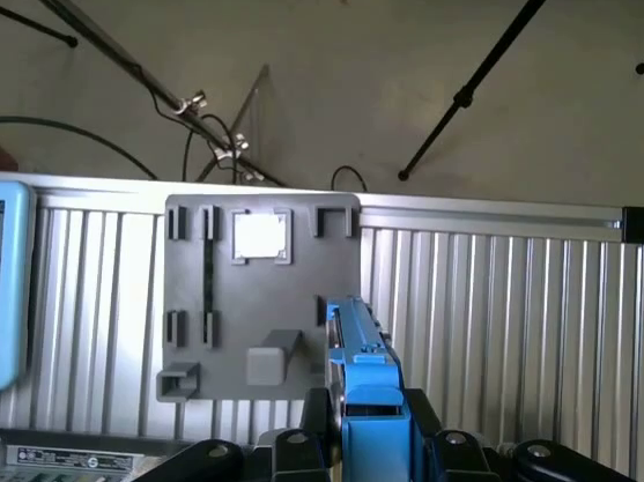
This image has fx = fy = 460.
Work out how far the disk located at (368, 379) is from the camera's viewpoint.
12.1 centimetres

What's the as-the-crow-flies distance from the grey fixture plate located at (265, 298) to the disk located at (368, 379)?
36.8 centimetres

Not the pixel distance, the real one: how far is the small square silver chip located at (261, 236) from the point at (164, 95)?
28.9 centimetres

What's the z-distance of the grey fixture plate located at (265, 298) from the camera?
48.2 centimetres

